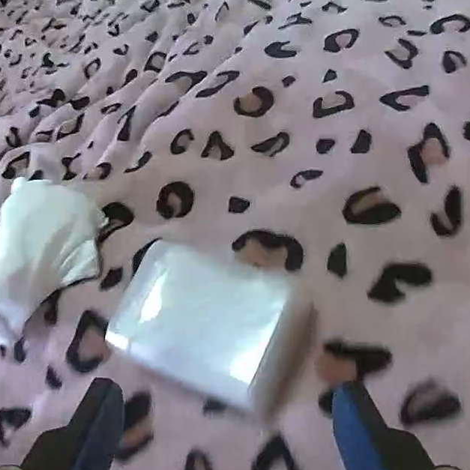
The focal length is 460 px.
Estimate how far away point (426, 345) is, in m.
0.19
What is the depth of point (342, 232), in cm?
23.6
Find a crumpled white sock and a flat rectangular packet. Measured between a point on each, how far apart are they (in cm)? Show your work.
Crumpled white sock: pixel (40, 257), depth ≈ 27.4 cm
Flat rectangular packet: pixel (209, 328), depth ≈ 20.1 cm
Difference across the image ≈ 11.3 cm
Depth difference = 27.4 - 20.1 = 7.3 cm
Distance = √(difference across the image² + depth difference²) = √(11.3² + 7.3²) = 13.5 cm
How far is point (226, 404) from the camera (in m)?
0.21
